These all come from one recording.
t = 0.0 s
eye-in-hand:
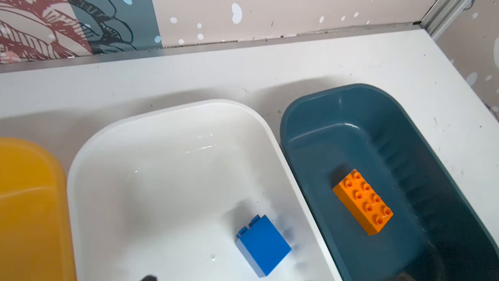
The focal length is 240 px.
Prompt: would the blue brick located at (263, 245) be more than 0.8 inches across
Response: Yes

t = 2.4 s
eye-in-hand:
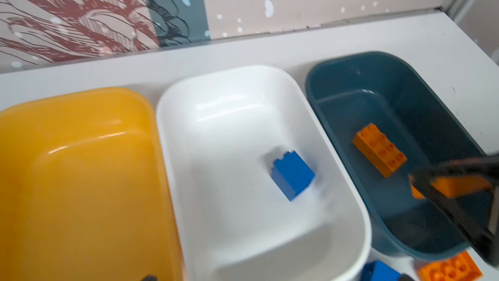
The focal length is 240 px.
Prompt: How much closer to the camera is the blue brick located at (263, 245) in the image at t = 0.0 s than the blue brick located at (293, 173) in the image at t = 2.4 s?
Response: 2 inches

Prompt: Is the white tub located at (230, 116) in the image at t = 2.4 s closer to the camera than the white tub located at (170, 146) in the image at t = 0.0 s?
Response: No

